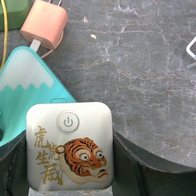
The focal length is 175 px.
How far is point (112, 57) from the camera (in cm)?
22.1
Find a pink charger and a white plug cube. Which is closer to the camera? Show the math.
Pink charger: at (44, 24), depth ≈ 19.6 cm
White plug cube: at (69, 155), depth ≈ 10.8 cm
Comparison: 10.8 < 19.6
Closer: white plug cube
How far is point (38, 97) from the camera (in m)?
0.171
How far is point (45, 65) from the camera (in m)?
0.172
